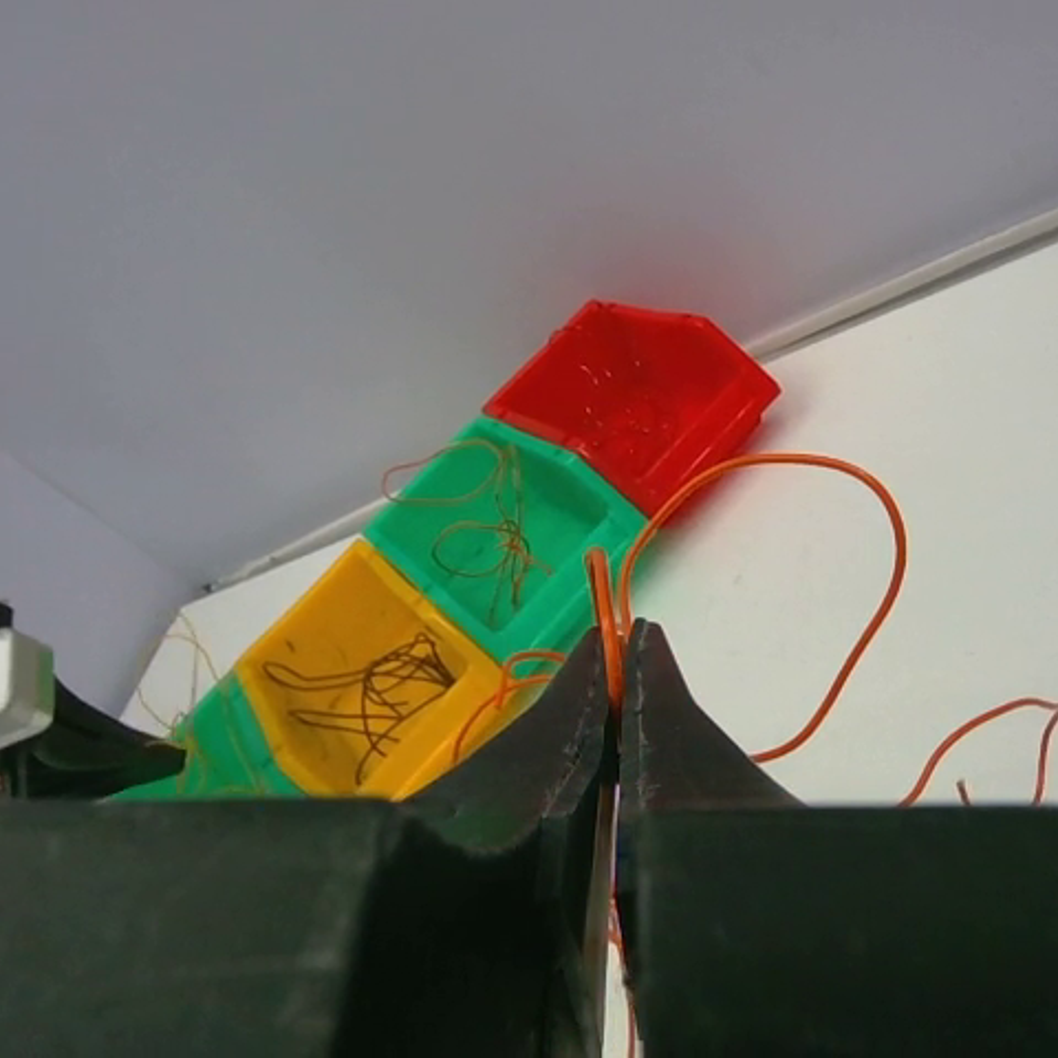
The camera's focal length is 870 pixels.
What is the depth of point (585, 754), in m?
0.090
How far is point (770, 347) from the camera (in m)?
0.636
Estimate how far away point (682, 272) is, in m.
0.621
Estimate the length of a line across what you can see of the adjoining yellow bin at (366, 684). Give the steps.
True size ~ 11.8 cm
Opposite edges: (289, 776), (445, 617)
Apparent size = sqrt((445 - 289)**2 + (776 - 617)**2) = 223 px
